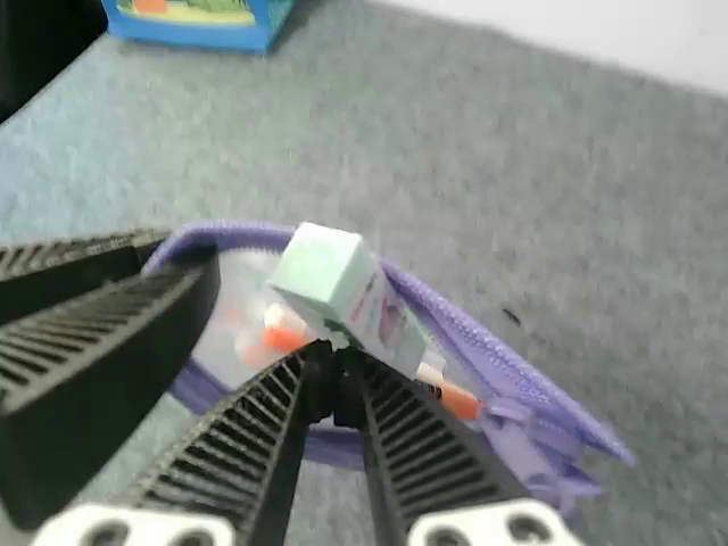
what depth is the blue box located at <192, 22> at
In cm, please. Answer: Maybe 48.5 cm.
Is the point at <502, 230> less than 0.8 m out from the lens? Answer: yep
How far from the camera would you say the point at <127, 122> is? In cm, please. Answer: Its depth is about 46.7 cm.
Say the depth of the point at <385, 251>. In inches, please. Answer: 14.2 in, roughly.
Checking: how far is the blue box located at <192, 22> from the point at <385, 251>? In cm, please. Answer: Approximately 31.0 cm.
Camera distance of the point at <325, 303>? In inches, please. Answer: About 4.7 in.
